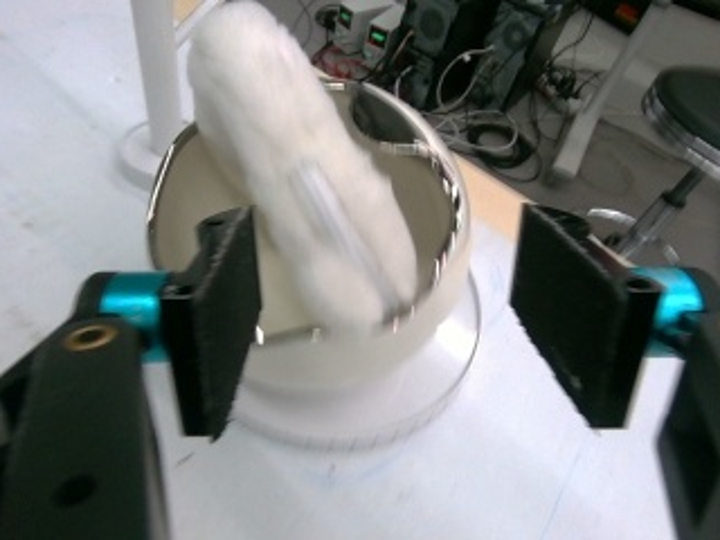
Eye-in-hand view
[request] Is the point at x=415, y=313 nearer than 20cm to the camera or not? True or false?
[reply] True.
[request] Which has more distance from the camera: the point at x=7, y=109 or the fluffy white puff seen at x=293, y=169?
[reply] The point at x=7, y=109.
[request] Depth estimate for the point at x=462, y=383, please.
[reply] About 25.8cm.
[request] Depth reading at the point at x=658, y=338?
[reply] About 8.3cm.
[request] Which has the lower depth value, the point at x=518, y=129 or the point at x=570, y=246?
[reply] The point at x=570, y=246.
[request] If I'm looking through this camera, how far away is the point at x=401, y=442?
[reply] About 23.3cm.
